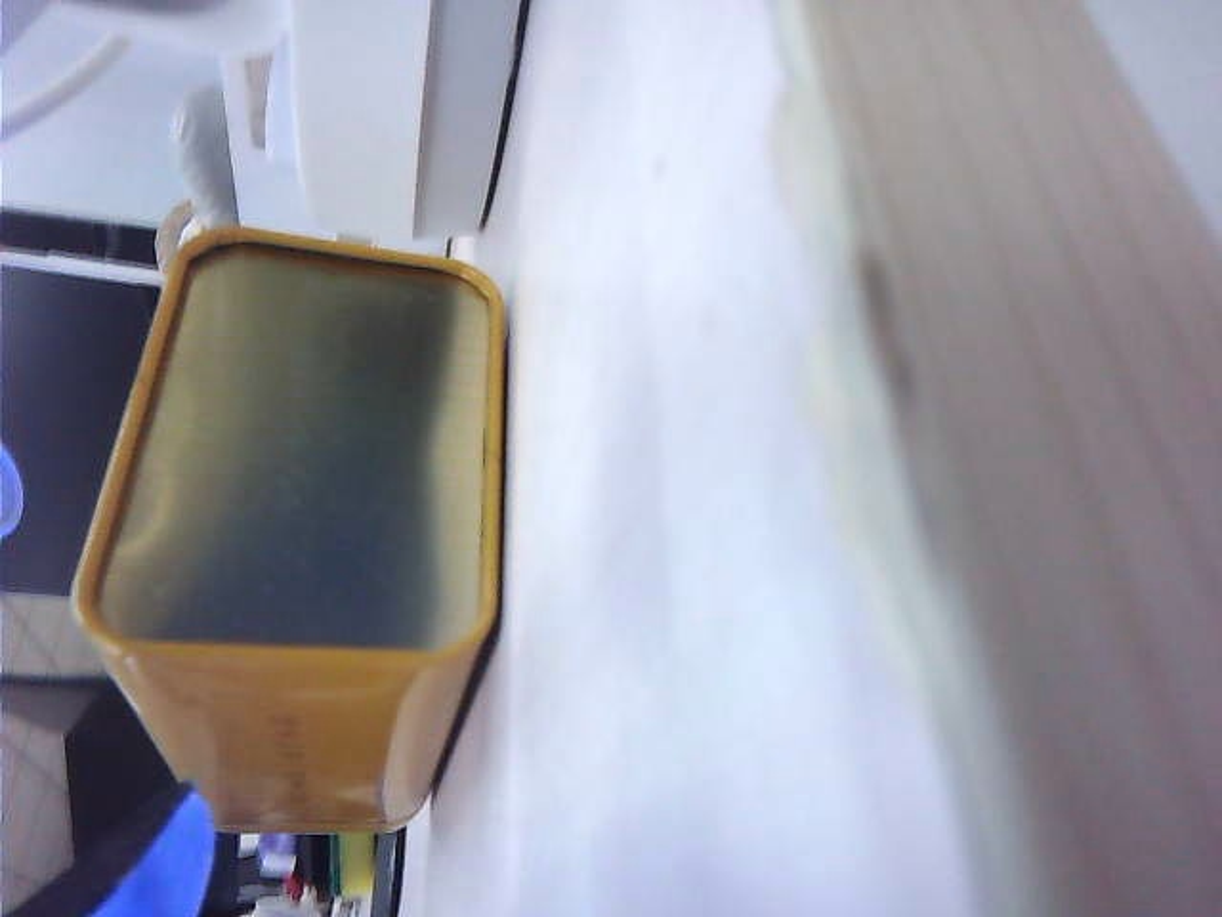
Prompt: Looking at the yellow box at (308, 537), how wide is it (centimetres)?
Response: 5.9 centimetres

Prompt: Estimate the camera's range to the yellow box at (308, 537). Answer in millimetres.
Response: 134 millimetres

